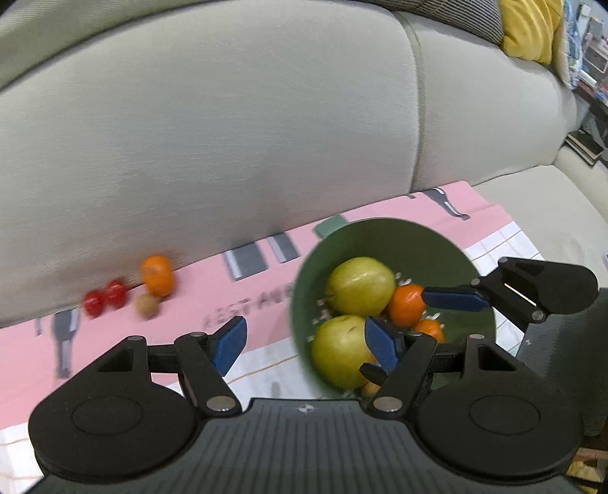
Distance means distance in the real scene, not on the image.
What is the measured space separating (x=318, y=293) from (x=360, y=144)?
0.192 m

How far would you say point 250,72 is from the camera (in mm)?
237

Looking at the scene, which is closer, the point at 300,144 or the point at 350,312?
the point at 350,312

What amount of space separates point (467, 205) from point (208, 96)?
39.2 centimetres

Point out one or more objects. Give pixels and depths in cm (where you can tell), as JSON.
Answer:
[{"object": "yellow cushion", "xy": [528, 30]}, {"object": "green bowl", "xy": [399, 236], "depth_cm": 27.0}, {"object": "pink cloth", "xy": [113, 342]}, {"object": "kiwi", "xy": [146, 304], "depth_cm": 26.0}]

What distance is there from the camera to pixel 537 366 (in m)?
0.090

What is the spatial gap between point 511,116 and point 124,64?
0.661 m

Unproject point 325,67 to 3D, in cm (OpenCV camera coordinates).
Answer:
(2.0, -20.4, 26.4)

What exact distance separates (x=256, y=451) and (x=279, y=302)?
9.66 inches

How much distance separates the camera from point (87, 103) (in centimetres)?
18.0

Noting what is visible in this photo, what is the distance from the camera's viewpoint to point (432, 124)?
0.363m

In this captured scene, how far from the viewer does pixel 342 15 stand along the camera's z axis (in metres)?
0.247

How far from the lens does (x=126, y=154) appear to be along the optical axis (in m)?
0.222

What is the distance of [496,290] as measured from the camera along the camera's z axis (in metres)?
0.146

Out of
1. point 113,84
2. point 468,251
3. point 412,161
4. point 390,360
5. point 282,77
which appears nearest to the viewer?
point 390,360

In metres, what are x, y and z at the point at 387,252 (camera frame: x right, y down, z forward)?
(0.081, -0.001, 0.281)

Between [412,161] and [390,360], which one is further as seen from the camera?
[412,161]

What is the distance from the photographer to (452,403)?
5.6cm
